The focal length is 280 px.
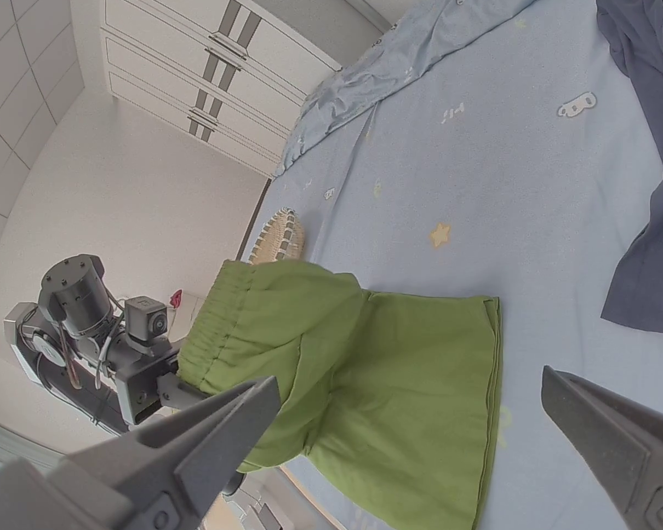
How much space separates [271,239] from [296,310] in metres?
0.686

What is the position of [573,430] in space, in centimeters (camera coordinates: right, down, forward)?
(6.5, 5.1, 5.6)

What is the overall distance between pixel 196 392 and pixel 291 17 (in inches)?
61.06

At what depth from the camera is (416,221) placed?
1.335 ft

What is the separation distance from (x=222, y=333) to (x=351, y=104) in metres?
0.829

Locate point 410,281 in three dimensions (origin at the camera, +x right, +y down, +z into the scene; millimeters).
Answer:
(106, 24, 377)

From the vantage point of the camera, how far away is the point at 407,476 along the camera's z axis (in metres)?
0.261

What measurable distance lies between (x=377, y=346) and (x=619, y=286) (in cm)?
28.1

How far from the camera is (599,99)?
194 mm

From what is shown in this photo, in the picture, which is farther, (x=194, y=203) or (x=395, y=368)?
(x=194, y=203)

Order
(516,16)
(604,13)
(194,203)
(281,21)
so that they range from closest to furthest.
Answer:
(604,13) < (516,16) < (281,21) < (194,203)

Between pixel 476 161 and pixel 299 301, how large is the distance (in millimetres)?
297

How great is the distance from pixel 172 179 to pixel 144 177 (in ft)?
1.120

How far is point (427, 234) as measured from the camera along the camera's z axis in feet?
1.238

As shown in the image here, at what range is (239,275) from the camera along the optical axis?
0.831ft

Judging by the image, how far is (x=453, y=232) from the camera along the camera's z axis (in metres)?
0.338

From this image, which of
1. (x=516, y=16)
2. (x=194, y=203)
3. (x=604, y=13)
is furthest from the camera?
(x=194, y=203)

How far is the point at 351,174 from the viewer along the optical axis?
670mm

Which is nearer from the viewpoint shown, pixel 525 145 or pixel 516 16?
pixel 525 145

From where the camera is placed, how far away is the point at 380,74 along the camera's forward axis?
68.1 cm

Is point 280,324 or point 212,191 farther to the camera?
point 212,191

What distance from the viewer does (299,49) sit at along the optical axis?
1.219 metres

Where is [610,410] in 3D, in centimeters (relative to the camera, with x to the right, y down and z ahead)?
(6.5, 3.9, 4.4)
